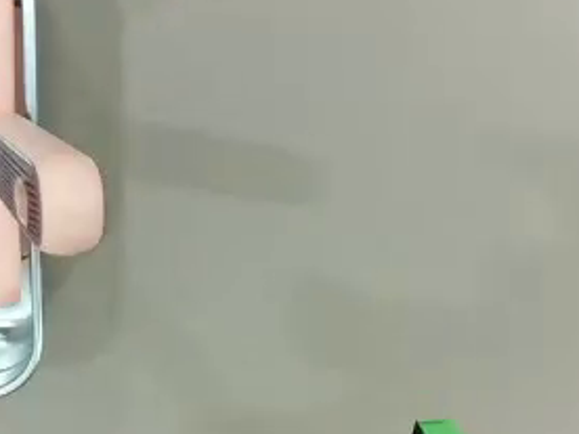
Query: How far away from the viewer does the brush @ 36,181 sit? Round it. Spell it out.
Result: Seventeen centimetres.
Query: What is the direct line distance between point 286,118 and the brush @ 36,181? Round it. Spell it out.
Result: Seventeen centimetres.
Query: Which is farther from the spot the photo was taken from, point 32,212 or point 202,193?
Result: Point 202,193.
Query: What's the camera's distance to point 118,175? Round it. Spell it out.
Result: Thirty-three centimetres.
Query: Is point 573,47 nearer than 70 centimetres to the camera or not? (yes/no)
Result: Yes.
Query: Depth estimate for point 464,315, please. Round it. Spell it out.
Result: Thirty-six centimetres.
